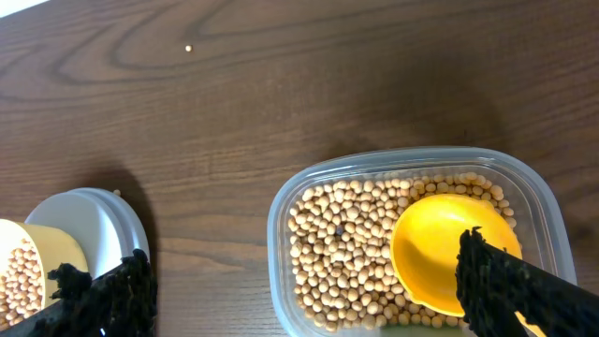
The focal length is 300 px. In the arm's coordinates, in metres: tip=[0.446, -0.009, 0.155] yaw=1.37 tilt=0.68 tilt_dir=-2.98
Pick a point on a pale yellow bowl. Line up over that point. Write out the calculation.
Pale yellow bowl: pixel (57, 246)
Spot straight below the gripper: (342, 253)
Gap right in the picture ≈ -0.230 m
Gap up in the picture ≈ -0.002 m
Picture right, in the arm's axes = (cos(yaw), sin(yaw)) = (cos(1.37), sin(1.37)) = (0.199, 0.980)
Picture up, in the arm's axes = (-sin(yaw), cos(yaw)) = (-0.980, 0.199)
Move = gap right * picture right + gap up * picture up = -0.230 * (0.199, 0.980) + (-0.002) * (-0.980, 0.199) = (-0.044, -0.226) m
Goal = tip + move = (0.446, -0.009) + (-0.044, -0.226) = (0.402, -0.235) m
Length of the move = sqrt((-0.044)^2 + (-0.226)^2) = 0.230 m
Lined up before moving (within 0.02 m)? 0.230 >= 0.02, so no
